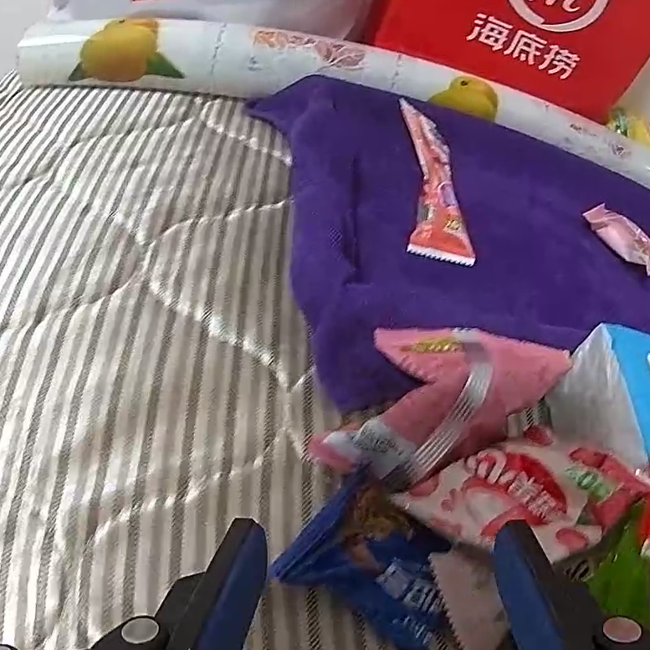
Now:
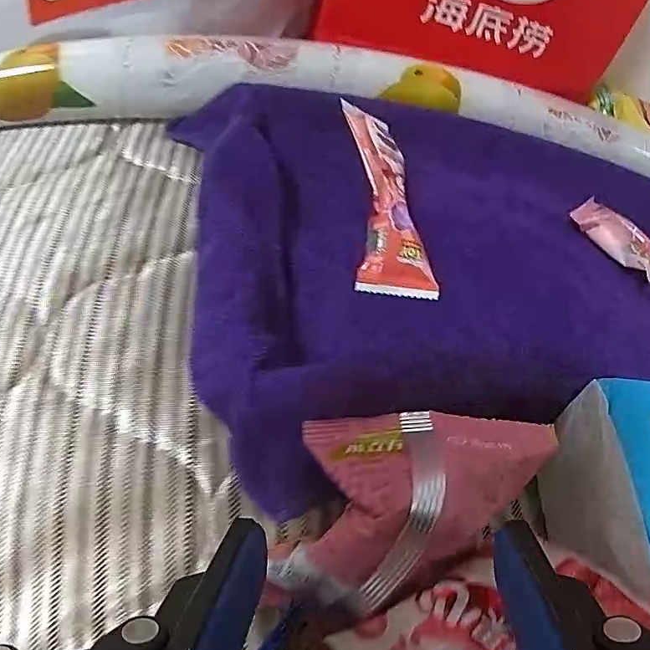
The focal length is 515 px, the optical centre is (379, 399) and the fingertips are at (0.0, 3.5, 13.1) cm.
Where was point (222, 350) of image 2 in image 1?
[318, 265]
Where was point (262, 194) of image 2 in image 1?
[340, 161]
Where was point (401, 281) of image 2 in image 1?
[445, 247]
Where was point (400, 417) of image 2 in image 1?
[452, 331]
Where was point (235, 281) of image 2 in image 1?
[327, 217]
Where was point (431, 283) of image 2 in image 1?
[469, 251]
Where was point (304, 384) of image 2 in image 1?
[383, 298]
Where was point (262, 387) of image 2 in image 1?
[350, 296]
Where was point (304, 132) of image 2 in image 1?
[367, 121]
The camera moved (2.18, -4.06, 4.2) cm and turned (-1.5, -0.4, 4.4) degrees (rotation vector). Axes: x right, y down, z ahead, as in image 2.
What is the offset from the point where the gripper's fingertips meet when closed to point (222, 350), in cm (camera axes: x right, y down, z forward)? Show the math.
Same point in image 1: (318, 265)
Lens distortion: small
Without the rotation = (318, 265) rotated by (1.5, 0.4, -4.4) degrees = (311, 256)
Shift in y = 256 - 350 = -94 px
Pixels from centre = 256 - 399 = -143 px
Depth = (focal length × move down - pixels from centre × move ahead) / shift = (515 × (-4.06) - (-143) × 4.2) / (-94) = (-2090.9 - (-600.6)) / (-94) = -1490.3 / (-94) = 15.9 cm
Right of the camera ≈ -5.1 cm
Down from the camera ≈ -1.6 cm
From the fingertips = (right, down, depth) - fingertips = (-5.1, -1.6, 15.9) - (0.0, 3.5, 13.1) = (-5.1, -5.1, 2.8) cm
Would the fingertips close on that exact spot? no
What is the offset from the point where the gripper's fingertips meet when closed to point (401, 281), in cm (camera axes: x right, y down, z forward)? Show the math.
Same point in image 1: (445, 247)
Lens distortion: too large to triangulate
Estimated depth ≈ 23.2 cm
Right of the camera = (x - centre x) × depth / focal length = (401 - 379) × 23.2 / 515 = 1.0 cm
Down from the camera = (y - centre y) × depth / focal length = (281 - 399) × 23.2 / 515 = -5.3 cm
From the fingertips = (right, down, depth) - fingertips = (1.0, -5.3, 23.2) - (0.0, 3.5, 13.1) = (1.0, -8.8, 10.1) cm
Would the fingertips close on that exact spot? no
